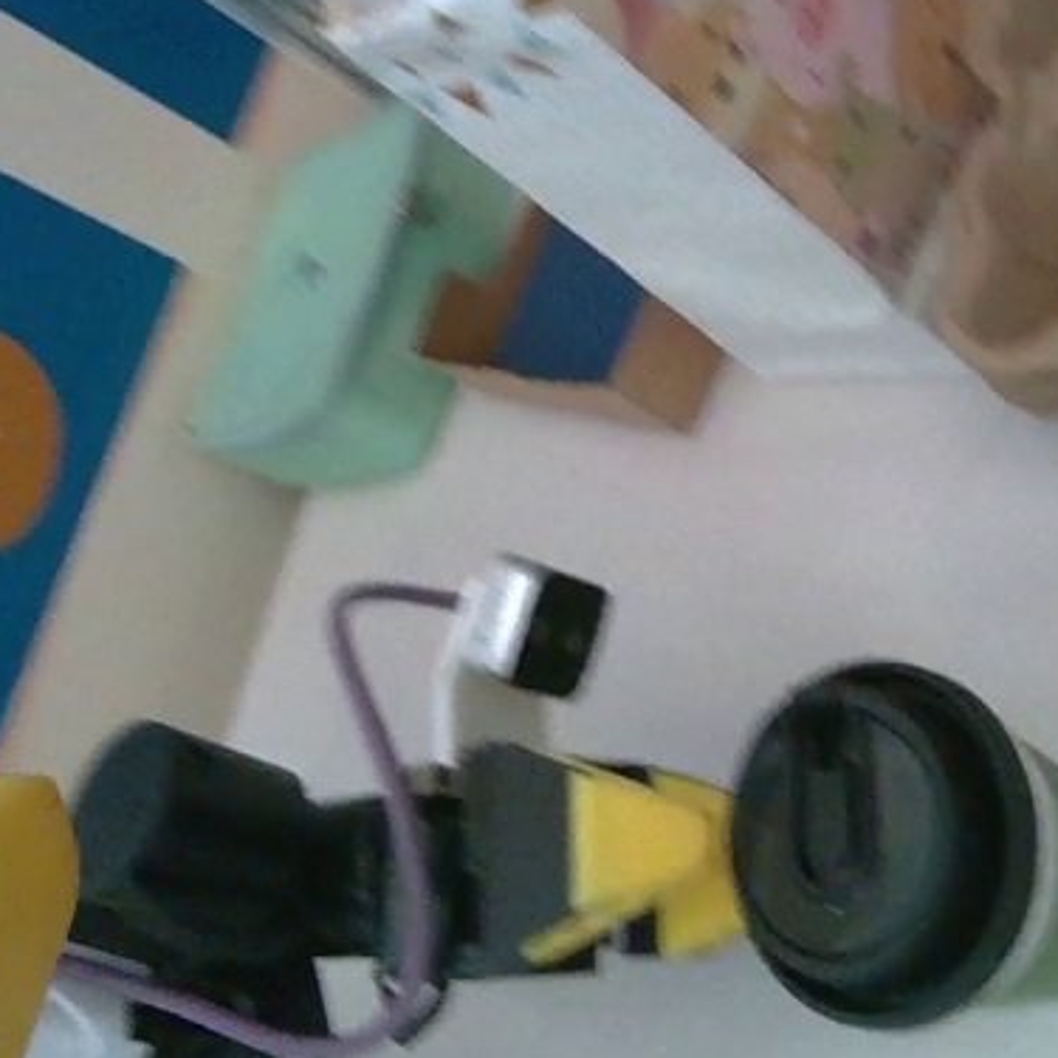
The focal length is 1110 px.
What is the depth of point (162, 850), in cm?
33.5
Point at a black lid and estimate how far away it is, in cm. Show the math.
Position in the image: (884, 839)
Edge pixels: (884, 664), (884, 1025)
Span in pixels = 1025 - 664 = 361 px
Real span: about 8.5 cm
Depth = focal length * real span / span in pixels = 1110 * 8.5 / 361 = 26.1 cm
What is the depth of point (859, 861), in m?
0.265
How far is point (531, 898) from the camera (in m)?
0.294
